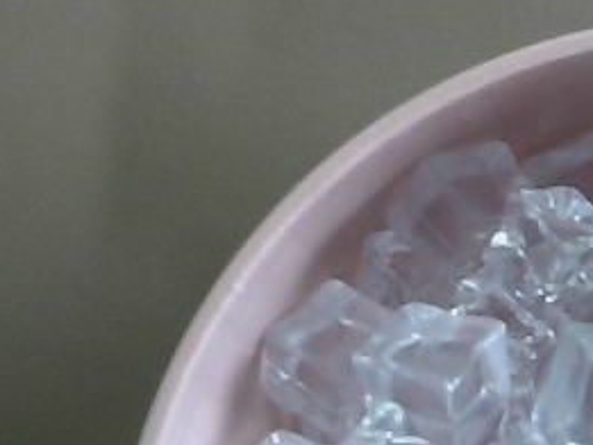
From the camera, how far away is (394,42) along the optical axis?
270 mm

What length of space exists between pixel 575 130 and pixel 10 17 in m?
0.147

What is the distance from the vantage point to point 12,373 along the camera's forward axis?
28.1 centimetres

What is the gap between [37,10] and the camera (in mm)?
273

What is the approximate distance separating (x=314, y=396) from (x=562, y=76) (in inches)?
3.42

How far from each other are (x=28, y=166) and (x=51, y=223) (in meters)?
0.016

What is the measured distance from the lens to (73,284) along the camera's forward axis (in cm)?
27.9

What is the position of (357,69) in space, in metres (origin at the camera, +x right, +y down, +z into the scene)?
(0.016, -0.040, 0.271)

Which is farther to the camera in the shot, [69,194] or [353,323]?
[69,194]

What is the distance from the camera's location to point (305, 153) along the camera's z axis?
0.274 m

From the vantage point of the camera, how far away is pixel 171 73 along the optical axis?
0.273 m

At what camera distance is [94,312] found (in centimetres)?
27.9

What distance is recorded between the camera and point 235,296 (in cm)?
17.7

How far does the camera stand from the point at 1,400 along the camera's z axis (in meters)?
0.282

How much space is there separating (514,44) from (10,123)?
5.23 inches

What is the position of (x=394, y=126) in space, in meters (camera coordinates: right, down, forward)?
(0.016, -0.016, 0.175)

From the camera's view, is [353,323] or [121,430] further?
[121,430]

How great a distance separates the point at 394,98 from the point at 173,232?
67 millimetres

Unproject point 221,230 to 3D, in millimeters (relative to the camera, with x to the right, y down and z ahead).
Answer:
(-19, 2, 276)
